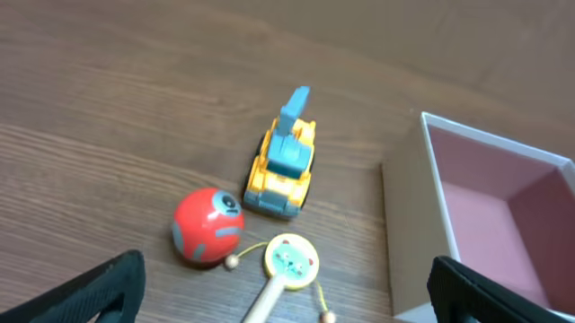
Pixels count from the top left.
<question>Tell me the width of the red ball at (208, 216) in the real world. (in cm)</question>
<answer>around 5.4 centimetres</answer>
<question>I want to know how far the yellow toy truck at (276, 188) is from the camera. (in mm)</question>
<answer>around 268 millimetres</answer>
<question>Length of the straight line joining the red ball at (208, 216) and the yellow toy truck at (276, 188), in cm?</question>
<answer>around 7.1 centimetres</answer>
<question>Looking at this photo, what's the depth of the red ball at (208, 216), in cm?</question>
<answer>around 21.9 centimetres</answer>
